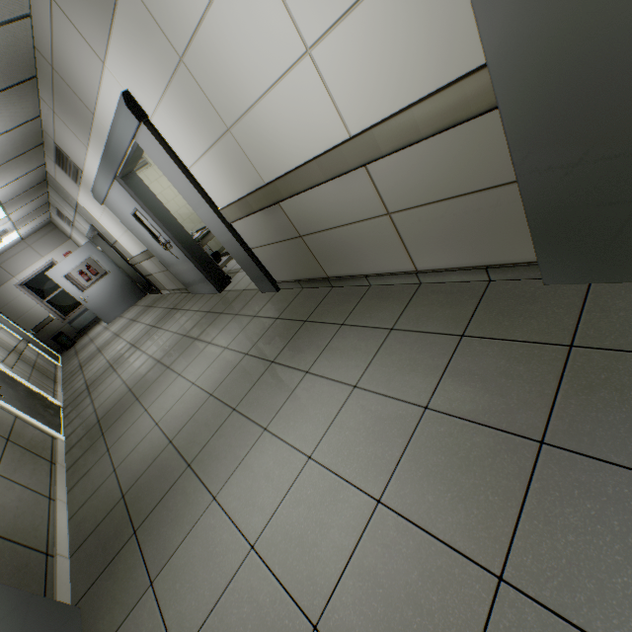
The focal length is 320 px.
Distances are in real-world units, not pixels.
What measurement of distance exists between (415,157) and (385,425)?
1.47m

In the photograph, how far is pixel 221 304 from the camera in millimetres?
4832

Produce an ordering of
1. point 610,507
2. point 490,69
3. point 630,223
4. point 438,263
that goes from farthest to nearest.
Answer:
point 438,263 > point 630,223 > point 490,69 > point 610,507

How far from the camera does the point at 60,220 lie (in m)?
9.41

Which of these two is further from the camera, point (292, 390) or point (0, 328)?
point (0, 328)

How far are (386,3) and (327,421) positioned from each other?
6.75ft

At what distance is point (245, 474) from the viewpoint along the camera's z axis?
1.98m

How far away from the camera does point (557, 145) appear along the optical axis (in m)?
1.28

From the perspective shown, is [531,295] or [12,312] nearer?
[531,295]

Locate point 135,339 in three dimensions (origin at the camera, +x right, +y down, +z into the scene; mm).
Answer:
(-3600, 464, 6312)

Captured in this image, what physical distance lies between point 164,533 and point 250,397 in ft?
3.30

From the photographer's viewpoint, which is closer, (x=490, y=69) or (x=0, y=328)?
(x=490, y=69)

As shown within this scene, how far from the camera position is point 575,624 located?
0.87 m

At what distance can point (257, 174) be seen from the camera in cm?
262

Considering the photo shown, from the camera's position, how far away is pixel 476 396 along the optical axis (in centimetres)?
151

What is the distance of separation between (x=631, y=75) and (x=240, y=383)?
9.28ft

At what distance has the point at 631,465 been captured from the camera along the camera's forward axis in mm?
1044

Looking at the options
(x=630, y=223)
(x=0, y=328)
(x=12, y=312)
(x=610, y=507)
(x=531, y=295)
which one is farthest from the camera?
(x=12, y=312)

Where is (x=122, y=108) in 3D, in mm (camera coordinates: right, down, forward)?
(-1747, -1881, 2859)

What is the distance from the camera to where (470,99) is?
136cm

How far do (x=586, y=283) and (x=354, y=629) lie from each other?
1.87 metres

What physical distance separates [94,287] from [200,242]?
235 inches

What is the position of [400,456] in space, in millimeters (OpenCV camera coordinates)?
(402, 670, 1504)
